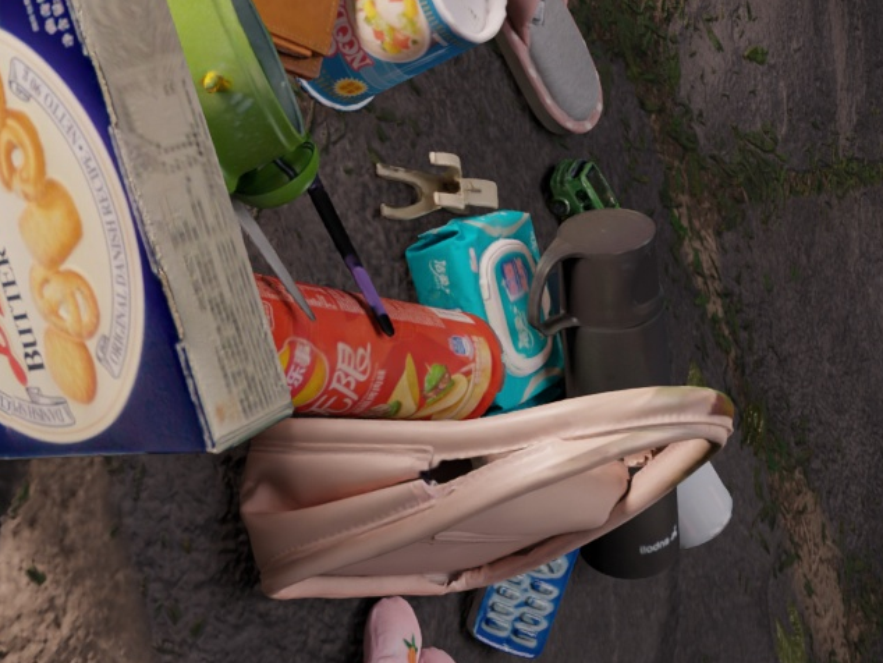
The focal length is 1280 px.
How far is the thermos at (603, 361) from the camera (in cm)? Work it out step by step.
Edges: (584, 211), (626, 579)
Actual span across the line of sight ≈ 23.6 cm
Apparent span = √((626 − 584)² + (579 − 211)²) = 370 px
Distance = focal length × actual span ÷ apparent span = 1280 × 23.6 ÷ 370 = 81.6 cm
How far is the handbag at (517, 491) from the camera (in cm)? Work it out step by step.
Edges: (240, 491), (725, 445)
Actual span across the line of sight ≈ 24.5 cm
Apparent span = √((725 − 240)² + (491 − 445)²) = 487 px
Distance = focal length × actual span ÷ apparent span = 1280 × 24.5 ÷ 487 = 64.4 cm
